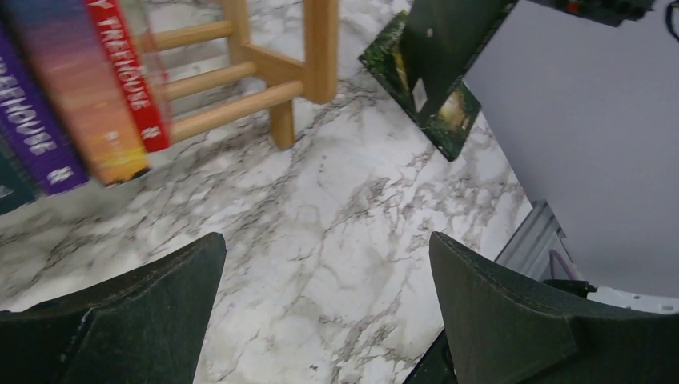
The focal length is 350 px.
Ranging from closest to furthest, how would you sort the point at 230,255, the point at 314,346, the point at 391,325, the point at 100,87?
the point at 100,87, the point at 230,255, the point at 314,346, the point at 391,325

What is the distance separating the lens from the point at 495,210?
590 mm

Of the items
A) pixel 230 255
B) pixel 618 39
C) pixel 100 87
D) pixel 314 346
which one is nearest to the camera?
pixel 100 87

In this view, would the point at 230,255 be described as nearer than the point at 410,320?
Yes

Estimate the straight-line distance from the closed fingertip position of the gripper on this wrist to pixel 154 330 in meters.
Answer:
0.07

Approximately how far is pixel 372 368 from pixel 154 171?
0.30 metres

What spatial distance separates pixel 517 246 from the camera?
60.0cm

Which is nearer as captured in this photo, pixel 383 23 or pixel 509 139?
pixel 383 23

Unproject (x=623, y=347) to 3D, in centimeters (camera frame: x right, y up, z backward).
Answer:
(4.2, -2.2, -5.1)

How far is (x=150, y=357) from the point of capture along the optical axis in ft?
0.29

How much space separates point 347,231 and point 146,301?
1.078ft

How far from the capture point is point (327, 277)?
0.38 meters

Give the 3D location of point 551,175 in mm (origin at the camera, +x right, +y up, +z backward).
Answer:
(392, 39, -647)

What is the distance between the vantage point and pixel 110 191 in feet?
0.94

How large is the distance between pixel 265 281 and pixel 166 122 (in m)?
0.18

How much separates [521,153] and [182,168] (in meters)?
0.60

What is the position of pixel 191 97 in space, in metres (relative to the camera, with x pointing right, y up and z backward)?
(-0.152, 0.099, -0.346)

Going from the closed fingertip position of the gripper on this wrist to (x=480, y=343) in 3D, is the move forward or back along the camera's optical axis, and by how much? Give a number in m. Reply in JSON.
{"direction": "back", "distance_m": 0.053}

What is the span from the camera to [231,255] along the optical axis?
0.33 m

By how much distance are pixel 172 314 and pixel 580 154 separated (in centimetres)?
68.5

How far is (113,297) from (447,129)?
20.97 inches

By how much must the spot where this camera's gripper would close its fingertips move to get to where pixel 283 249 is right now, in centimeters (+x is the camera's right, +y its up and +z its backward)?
(-5.5, -3.6, -21.2)

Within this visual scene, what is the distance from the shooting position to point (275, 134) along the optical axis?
37.6cm

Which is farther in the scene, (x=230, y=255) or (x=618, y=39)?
(x=618, y=39)

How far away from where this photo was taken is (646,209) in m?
0.57

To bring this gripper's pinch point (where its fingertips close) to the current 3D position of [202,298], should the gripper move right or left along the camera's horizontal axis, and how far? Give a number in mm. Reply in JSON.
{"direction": "left", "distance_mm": 43}

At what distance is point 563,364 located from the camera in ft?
0.20
